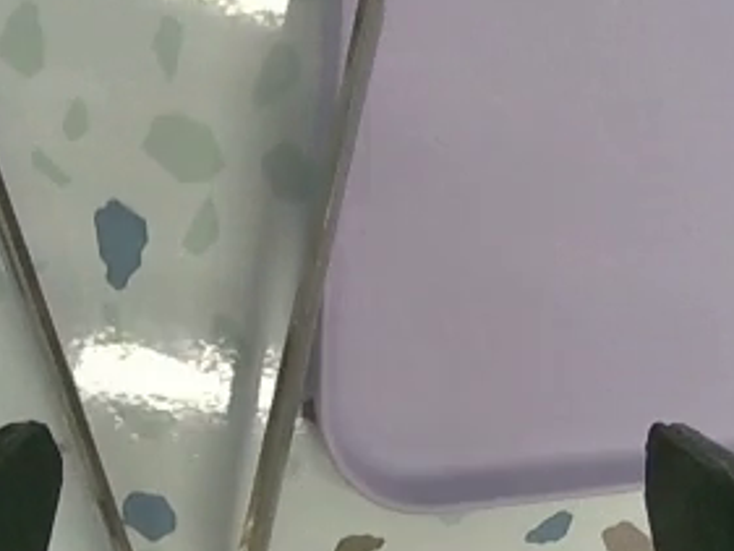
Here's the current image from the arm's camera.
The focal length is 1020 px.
Let me check the distance from the surface at [160, 254] to the surface at [246, 327]. [centimeters] No need to be exact. Format: JSON
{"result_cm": 3}
Calculate the distance from the surface at [714, 63] to the surface at [257, 319]. [centimeters] No need to be exact. Format: JSON
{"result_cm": 15}
Would you say the surface at [160, 254] lies more than 40cm from where the camera is? Format: JSON
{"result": false}
